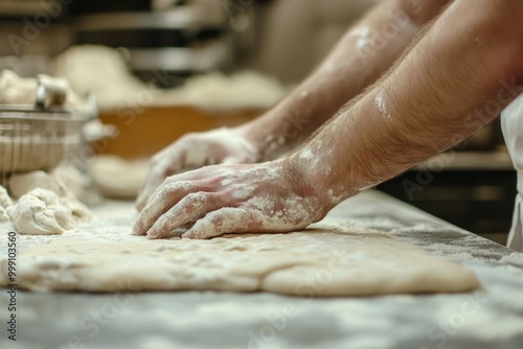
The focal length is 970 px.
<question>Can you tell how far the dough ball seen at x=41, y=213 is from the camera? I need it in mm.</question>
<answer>About 894 millimeters.</answer>
